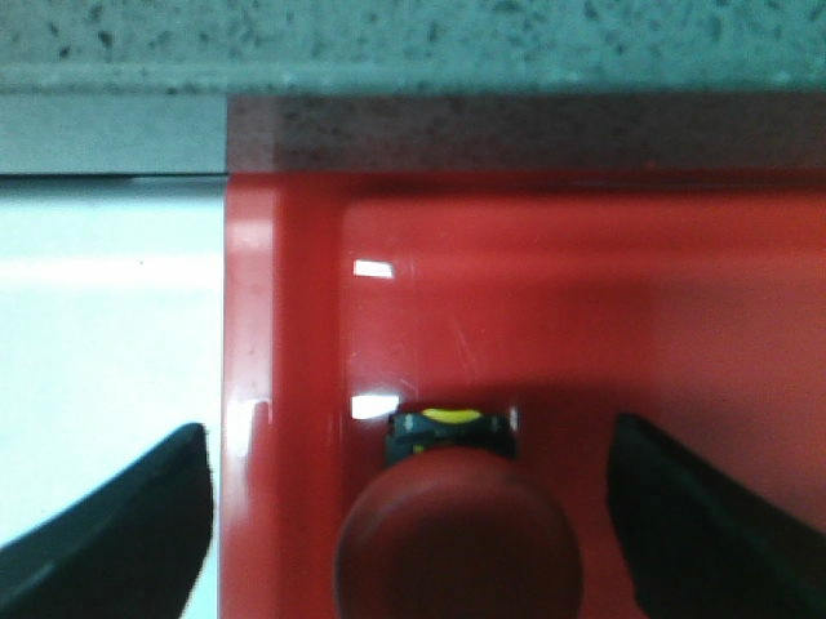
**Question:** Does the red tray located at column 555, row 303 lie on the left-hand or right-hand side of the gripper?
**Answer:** right

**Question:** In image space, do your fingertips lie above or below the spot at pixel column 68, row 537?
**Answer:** above

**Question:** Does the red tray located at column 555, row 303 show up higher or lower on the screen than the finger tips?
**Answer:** higher

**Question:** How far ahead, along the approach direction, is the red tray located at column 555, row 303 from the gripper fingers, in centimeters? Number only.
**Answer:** 6.1

